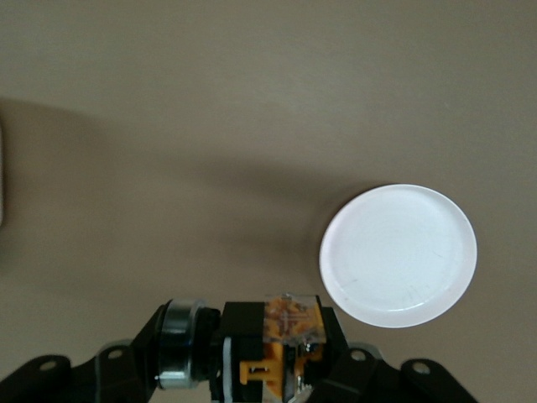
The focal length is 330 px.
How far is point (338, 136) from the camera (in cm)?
38.4
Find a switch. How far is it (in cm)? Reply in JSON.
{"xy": [277, 344], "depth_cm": 11.7}
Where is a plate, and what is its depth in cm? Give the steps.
Pixel: (398, 256)
Endpoints: (319, 256), (477, 256)
Size in pixels = 477 - 319 = 158 px
Actual size ≈ 18.8 cm
Depth = focal length · actual size / size in pixels = 330 · 18.8 / 158 = 39.3 cm
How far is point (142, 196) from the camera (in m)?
0.42
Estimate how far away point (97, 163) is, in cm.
41.5
